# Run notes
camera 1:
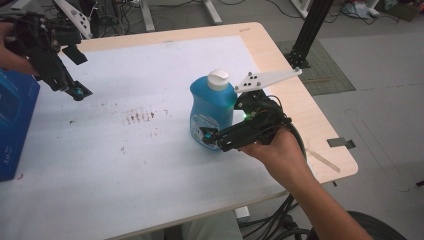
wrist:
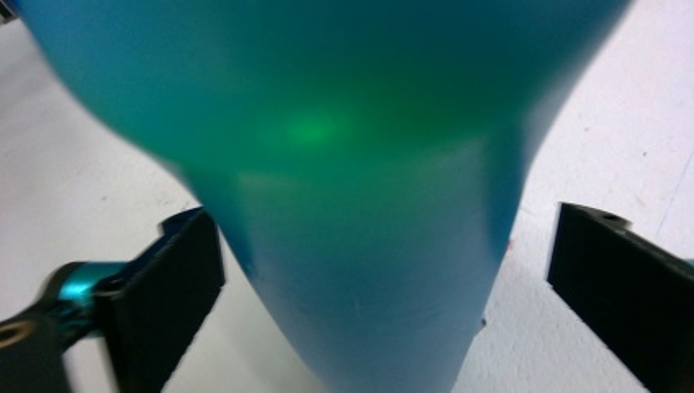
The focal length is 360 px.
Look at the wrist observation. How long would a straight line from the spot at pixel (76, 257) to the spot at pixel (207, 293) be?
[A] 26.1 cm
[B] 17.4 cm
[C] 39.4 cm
B
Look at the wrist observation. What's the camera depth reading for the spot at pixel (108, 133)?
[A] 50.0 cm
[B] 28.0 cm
B
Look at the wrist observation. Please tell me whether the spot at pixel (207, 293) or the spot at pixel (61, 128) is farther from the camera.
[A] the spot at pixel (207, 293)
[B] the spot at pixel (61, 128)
B
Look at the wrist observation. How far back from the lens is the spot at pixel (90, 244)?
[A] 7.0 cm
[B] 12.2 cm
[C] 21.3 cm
C
